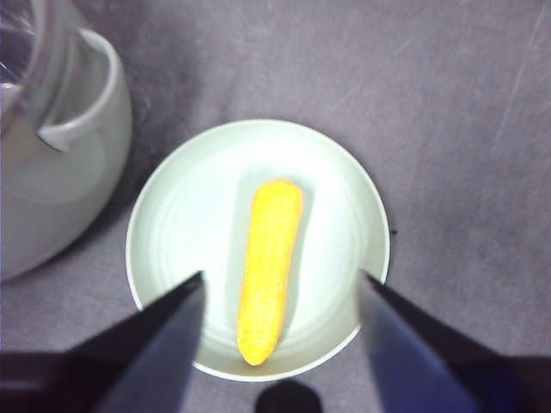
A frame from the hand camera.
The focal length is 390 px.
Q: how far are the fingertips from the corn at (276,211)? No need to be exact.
15 cm
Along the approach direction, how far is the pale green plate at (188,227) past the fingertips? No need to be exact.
18 cm
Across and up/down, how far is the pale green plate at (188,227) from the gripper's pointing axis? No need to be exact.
Left by 8 cm, down by 6 cm
